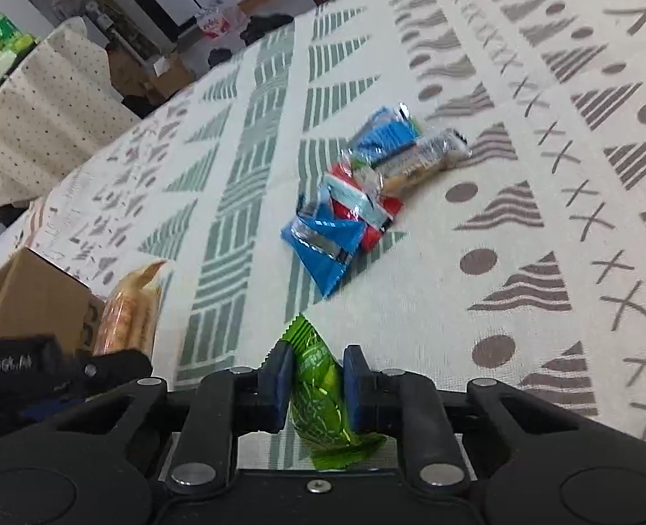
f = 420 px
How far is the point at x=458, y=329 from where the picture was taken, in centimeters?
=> About 17.1 cm
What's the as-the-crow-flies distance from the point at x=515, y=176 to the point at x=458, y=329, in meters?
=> About 0.087 m
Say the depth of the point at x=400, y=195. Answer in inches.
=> About 9.1 in
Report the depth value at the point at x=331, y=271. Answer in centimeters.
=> About 21.6 cm
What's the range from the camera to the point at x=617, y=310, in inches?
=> About 5.3 in
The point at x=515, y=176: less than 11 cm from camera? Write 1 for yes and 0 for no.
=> 0
